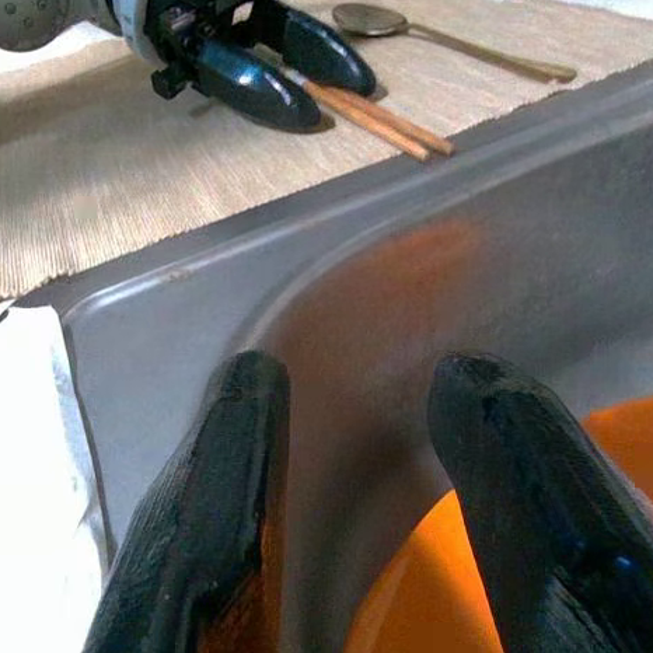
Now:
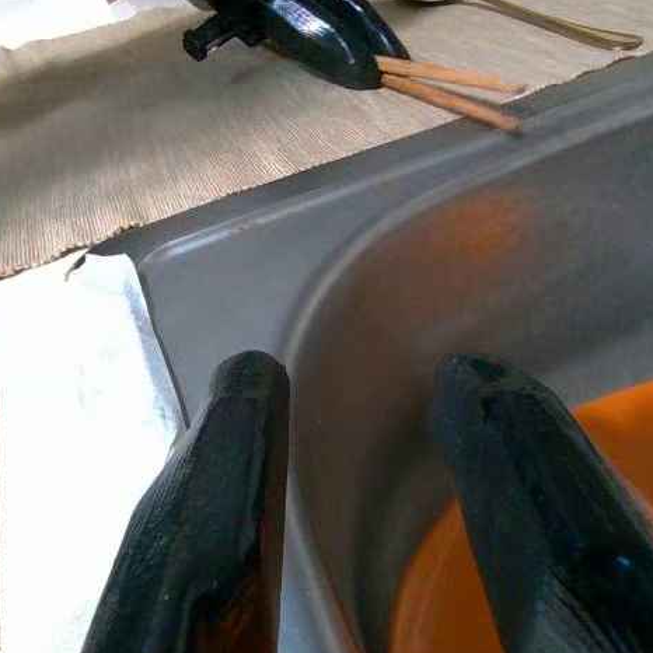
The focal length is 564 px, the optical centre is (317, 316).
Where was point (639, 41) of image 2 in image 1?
[573, 74]
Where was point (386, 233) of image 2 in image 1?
[321, 275]
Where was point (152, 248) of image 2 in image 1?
[78, 300]
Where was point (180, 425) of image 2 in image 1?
[92, 493]
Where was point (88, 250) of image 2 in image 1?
[13, 302]
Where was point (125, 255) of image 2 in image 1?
[50, 307]
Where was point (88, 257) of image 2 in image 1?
[12, 310]
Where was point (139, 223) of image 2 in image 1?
[68, 272]
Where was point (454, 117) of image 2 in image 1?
[392, 153]
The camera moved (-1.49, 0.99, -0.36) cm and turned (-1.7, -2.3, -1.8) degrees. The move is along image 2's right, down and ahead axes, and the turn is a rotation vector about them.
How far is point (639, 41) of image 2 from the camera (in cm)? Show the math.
Same point in image 1: (573, 74)
Lens distortion: small
Without the rotation = (573, 74) rotated by (1.7, 2.3, 1.8) degrees = (613, 58)
Shift in x = 613 - 639 = -26 px
Pixels from centre = 613 - 317 = 296 px
Depth = (focal length * move right - pixels from centre * move ahead) / shift = (564 * (-1.49) - 296 * (-0.36)) / (-26) = (-840.36 - (-106.56)) / (-26) = -733.8 / (-26) = 28.2 cm
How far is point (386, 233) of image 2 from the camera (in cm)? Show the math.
Same point in image 1: (321, 275)
Lens distortion: small
Without the rotation = (321, 275) rotated by (1.7, 2.3, 1.8) degrees = (345, 259)
Shift in x = 345 - 386 = -41 px
Pixels from centre = 345 - 317 = 28 px
Depth = (focal length * move right - pixels from centre * move ahead) / shift = (564 * (-1.49) - 28 * (-0.36)) / (-41) = (-840.36 - (-10.08)) / (-41) = -830.28 / (-41) = 20.3 cm
